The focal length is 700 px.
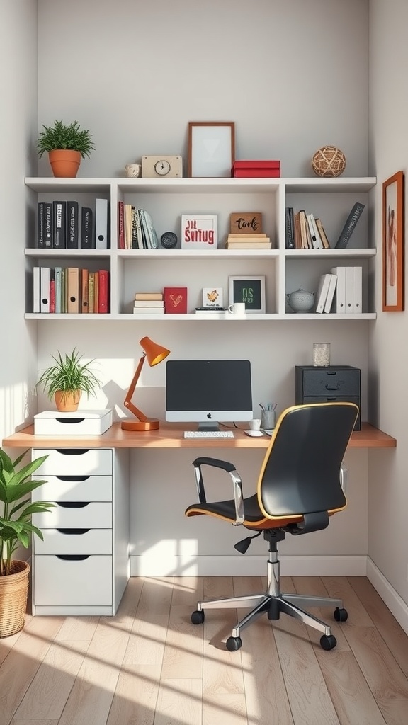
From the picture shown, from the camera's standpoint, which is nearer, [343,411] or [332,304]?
[343,411]

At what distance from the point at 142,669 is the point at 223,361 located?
157 centimetres

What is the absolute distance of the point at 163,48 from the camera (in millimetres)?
3848

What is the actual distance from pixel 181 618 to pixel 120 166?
236cm

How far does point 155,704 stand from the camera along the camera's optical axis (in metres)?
2.48

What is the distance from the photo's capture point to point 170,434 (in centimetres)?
349

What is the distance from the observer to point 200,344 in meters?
3.89

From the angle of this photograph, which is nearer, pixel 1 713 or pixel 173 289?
pixel 1 713

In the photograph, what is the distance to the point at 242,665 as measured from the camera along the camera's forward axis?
2.77 meters

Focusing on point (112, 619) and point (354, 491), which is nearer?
point (112, 619)

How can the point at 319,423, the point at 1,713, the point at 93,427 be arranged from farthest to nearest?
the point at 93,427
the point at 319,423
the point at 1,713

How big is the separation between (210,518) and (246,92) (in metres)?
2.35

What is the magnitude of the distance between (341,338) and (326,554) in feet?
3.93

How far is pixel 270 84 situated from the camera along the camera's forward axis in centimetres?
385

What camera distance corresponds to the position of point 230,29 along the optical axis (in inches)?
151

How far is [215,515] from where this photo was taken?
118 inches

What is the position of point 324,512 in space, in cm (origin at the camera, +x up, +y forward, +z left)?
(-63, 296, -51)

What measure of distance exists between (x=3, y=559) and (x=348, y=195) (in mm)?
2557

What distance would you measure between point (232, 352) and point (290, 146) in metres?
1.17

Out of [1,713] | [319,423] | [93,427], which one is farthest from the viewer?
[93,427]

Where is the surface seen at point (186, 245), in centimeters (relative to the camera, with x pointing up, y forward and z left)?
(64, 381, 9)

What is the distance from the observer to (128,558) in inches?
151

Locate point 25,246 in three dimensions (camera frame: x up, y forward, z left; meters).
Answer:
(0.60, 3.65, 0.93)
